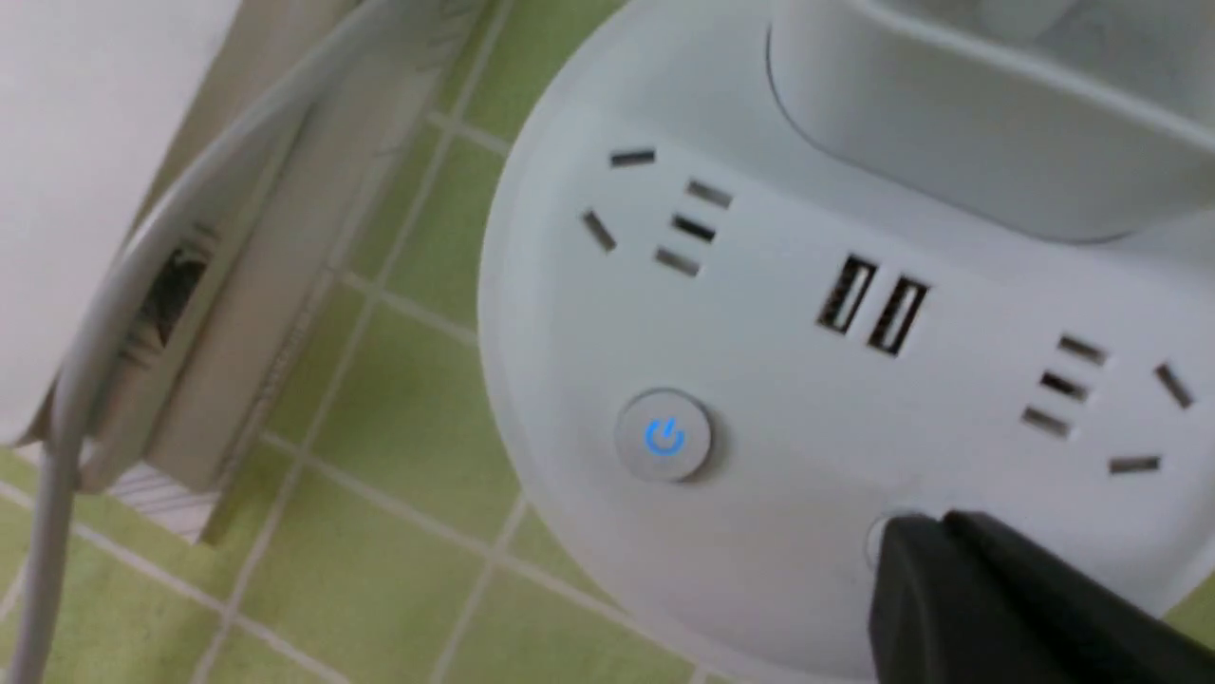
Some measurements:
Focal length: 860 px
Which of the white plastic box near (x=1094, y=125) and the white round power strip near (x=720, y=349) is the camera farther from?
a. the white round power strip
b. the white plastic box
a
